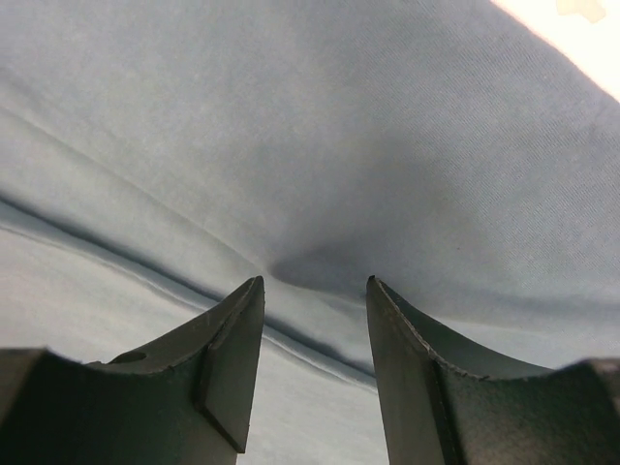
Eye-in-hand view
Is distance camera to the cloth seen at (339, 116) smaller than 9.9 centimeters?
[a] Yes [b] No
[b]
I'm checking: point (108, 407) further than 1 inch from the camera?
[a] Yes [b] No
[a]
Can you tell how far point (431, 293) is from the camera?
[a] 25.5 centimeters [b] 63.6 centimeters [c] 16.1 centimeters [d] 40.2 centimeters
[c]
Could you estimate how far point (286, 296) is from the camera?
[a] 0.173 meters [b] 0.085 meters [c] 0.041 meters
[a]
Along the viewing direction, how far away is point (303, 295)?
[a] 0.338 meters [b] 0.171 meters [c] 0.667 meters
[b]
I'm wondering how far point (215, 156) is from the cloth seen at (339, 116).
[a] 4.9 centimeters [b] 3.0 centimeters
[a]
